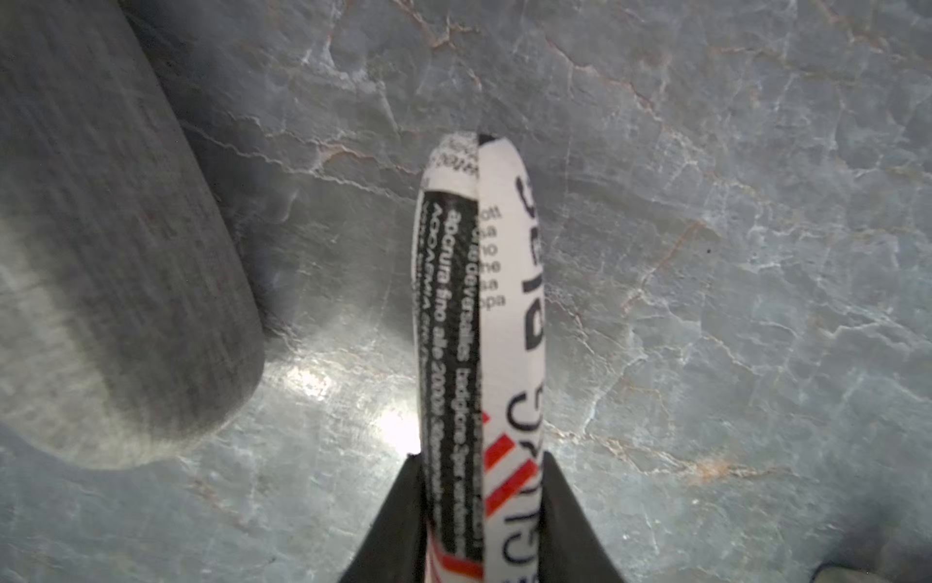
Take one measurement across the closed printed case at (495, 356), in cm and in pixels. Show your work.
Real size ~ 2.5 cm
Edge pixels: (418, 360), (545, 355)
Size in pixels = sqrt((545 - 418)**2 + (360 - 355)**2) = 127 px
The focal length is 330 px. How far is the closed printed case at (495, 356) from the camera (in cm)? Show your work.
Distance = focal length * real size / size in pixels = 330 * 2.5 / 127 = 6.5 cm
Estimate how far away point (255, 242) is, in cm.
11.6
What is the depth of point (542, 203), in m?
0.12
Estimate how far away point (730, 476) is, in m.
0.14
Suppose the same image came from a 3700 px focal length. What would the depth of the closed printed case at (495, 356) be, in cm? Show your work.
Distance = focal length * real size / size in pixels = 3700 * 2.5 / 127 = 72.8 cm
